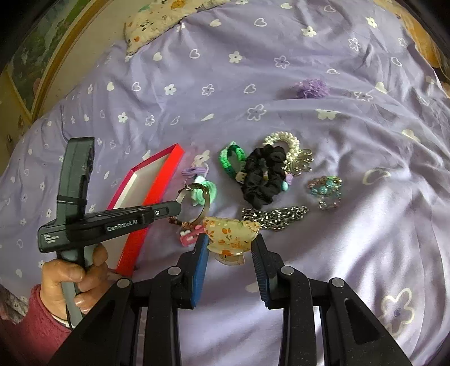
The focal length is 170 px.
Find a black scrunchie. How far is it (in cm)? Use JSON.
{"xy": [258, 192], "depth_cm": 19.4}
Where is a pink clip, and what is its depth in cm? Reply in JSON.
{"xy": [186, 238], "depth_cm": 20.5}
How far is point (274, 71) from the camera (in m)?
0.393
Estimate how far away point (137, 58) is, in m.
0.429
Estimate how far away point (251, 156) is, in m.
0.234
